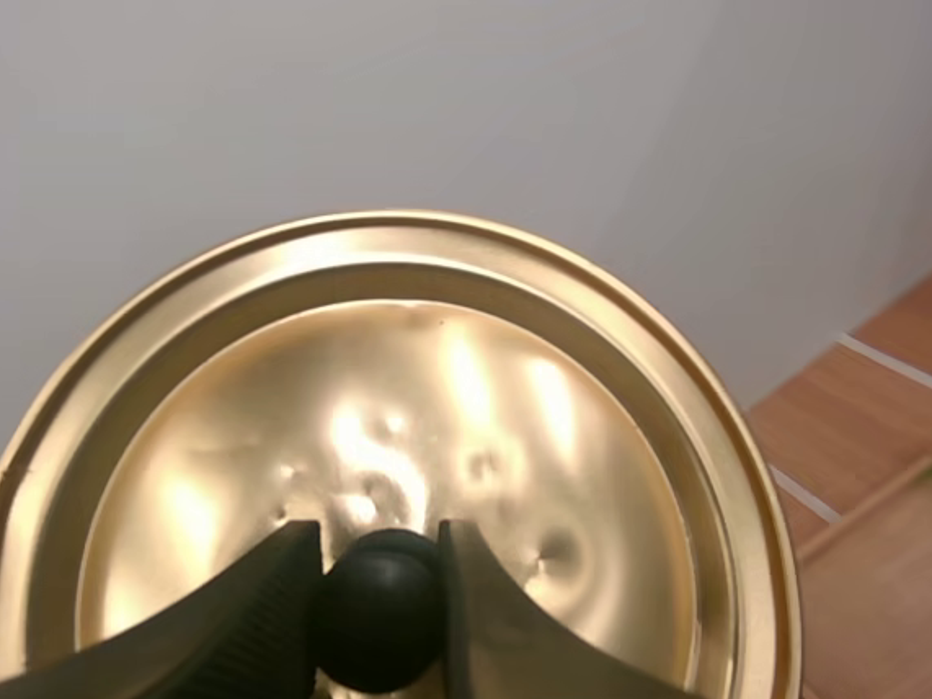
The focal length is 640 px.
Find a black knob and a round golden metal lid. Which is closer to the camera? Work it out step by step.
Black knob: pixel (377, 611), depth ≈ 11.1 cm
Round golden metal lid: pixel (366, 371), depth ≈ 14.7 cm
Compare the depths: 11.1 < 14.7
Answer: black knob
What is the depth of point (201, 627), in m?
0.077
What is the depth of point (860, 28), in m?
0.459
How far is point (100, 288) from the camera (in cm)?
33.0
